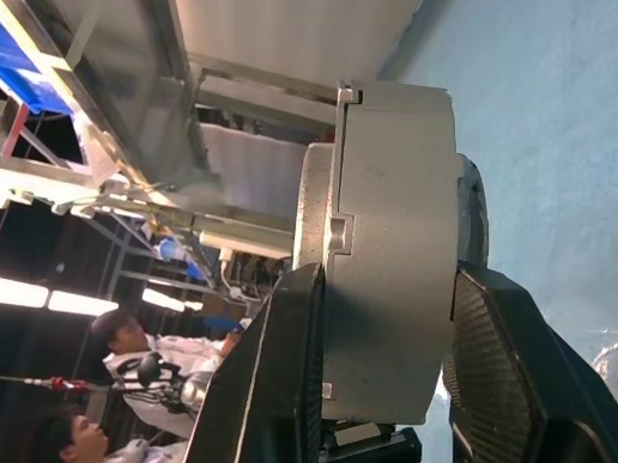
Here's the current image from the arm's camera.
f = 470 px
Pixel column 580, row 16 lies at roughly 27.8 cm from the camera.
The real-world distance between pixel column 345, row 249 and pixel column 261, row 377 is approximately 3.2 cm.
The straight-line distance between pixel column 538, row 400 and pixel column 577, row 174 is 22.1 cm.
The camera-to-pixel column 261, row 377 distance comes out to 6.6 cm.
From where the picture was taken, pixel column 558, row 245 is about 24.3 cm away.
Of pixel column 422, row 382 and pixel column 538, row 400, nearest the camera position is pixel column 538, row 400.
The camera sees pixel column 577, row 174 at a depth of 24.2 cm.
